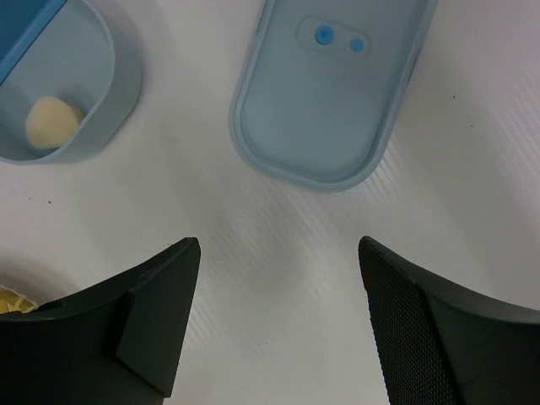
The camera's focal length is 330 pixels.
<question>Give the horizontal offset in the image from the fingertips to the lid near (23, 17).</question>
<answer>157 mm to the left</answer>
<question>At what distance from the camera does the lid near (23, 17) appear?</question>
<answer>approx. 202 mm</answer>
